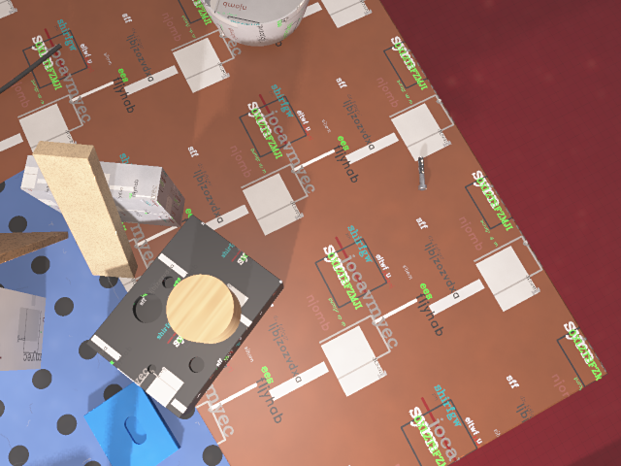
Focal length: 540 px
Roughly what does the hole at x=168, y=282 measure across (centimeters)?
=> 1.1 centimeters
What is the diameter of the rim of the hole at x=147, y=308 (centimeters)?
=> 2.7 centimeters
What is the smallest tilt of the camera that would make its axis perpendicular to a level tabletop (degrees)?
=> 13°
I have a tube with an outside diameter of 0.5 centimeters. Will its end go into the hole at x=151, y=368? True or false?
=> true
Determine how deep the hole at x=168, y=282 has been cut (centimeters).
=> 1.0 centimeters
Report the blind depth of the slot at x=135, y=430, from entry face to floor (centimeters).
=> 0.5 centimeters
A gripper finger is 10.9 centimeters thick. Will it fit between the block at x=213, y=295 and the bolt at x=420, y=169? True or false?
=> true
